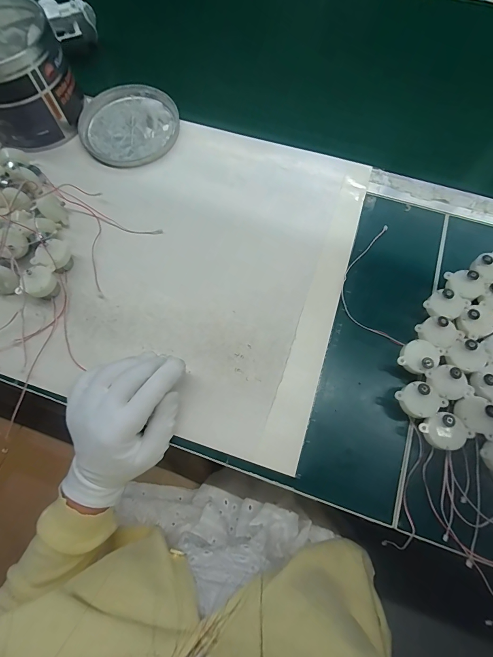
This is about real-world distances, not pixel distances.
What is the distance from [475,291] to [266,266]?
21.6 cm

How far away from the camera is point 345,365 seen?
1.098 ft

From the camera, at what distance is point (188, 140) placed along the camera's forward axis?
42.5 cm

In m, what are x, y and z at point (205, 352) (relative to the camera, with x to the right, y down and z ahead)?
(-0.043, 0.025, 0.336)

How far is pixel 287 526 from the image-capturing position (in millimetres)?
361

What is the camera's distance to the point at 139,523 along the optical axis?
391 millimetres

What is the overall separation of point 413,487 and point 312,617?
0.138 m

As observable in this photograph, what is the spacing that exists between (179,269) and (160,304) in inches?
1.84

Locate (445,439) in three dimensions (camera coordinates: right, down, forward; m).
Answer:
(0.172, 0.096, 0.284)

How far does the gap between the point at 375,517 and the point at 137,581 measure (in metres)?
0.205

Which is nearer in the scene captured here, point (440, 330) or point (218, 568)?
point (218, 568)

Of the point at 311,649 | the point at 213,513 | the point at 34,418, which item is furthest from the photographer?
the point at 34,418

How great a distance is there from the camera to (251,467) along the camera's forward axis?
304 mm

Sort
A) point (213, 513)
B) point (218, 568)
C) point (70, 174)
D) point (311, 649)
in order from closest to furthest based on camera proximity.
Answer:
point (311, 649)
point (218, 568)
point (213, 513)
point (70, 174)

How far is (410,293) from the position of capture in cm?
36.1

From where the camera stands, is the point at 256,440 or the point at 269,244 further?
the point at 269,244

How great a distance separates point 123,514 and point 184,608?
0.653ft

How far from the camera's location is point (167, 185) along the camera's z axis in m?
0.400

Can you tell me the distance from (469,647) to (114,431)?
0.887 metres

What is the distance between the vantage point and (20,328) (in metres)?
0.337

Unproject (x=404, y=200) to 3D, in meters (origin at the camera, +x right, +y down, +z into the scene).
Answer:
(0.193, -0.158, 0.398)

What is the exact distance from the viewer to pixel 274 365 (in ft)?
1.088

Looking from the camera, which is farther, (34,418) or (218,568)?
(34,418)
